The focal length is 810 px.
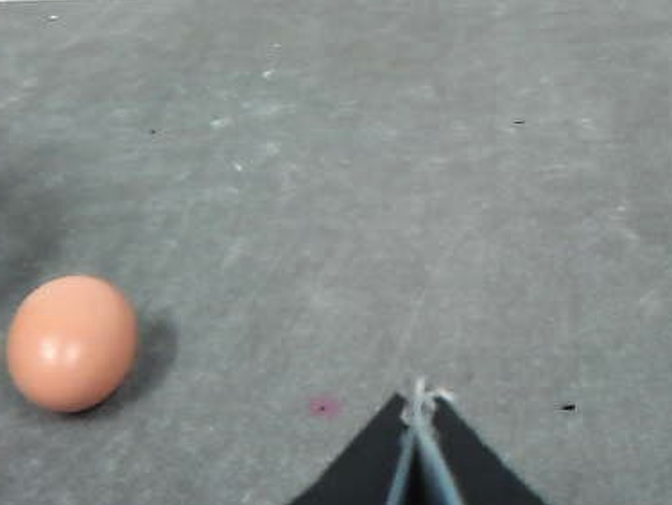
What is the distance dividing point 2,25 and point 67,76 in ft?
0.486

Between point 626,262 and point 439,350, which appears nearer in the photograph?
point 439,350

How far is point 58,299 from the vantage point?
0.302 m

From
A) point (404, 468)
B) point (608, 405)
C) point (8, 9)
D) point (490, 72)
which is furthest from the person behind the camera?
point (8, 9)

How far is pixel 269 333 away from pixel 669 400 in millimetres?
157

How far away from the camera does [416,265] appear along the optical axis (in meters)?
0.362

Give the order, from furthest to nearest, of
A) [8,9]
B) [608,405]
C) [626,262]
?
[8,9] > [626,262] > [608,405]

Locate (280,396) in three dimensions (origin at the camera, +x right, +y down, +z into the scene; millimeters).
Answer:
(-20, 53, 302)

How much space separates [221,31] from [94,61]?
0.101 m

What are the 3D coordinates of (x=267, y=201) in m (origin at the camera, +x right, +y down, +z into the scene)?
(-0.035, -0.026, 0.422)

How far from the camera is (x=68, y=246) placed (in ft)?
1.318

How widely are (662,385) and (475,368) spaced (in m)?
0.069

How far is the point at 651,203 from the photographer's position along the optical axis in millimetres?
389

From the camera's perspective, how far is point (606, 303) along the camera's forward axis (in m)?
0.327

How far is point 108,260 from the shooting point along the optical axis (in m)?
0.388

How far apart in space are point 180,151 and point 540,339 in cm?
25.4

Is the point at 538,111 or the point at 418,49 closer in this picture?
the point at 538,111

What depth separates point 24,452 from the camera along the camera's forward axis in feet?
0.960

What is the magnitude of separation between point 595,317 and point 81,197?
0.892ft

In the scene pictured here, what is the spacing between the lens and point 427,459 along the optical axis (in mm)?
107

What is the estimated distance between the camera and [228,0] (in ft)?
2.361

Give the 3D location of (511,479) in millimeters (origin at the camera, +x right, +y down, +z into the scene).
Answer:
(21, 28, 97)
